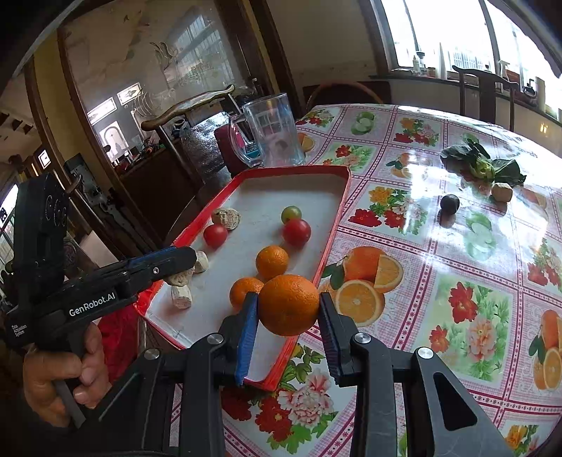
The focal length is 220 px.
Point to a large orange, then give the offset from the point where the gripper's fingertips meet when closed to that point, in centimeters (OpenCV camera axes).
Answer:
(288,304), offset (0.0, -0.5, -2.4)

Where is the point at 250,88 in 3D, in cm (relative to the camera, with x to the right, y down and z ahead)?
(-25.8, -109.4, 124.8)

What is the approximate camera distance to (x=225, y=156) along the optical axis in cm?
52.6

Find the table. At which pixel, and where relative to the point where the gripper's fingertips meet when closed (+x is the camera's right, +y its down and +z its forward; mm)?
[439, 246], offset (167, -32, 66)

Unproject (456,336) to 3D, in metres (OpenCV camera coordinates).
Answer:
(0.143, 0.080, 0.127)

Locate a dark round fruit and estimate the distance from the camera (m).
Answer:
(450, 204), 0.209 m

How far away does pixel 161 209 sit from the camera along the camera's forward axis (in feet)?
3.650

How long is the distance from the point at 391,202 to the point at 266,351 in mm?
236

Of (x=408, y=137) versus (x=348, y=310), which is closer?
(x=348, y=310)

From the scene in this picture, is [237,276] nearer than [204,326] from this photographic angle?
No

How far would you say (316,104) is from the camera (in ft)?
5.350

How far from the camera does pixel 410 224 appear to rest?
228mm

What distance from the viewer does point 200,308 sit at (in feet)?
0.730

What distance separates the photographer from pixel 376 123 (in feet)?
1.297

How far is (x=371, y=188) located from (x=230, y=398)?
31.4cm

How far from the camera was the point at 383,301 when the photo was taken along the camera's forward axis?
0.176 meters

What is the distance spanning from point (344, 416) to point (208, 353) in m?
0.122

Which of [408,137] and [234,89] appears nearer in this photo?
[408,137]

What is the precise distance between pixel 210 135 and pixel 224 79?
0.959 metres

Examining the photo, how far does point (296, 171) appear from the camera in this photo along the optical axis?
0.342 meters
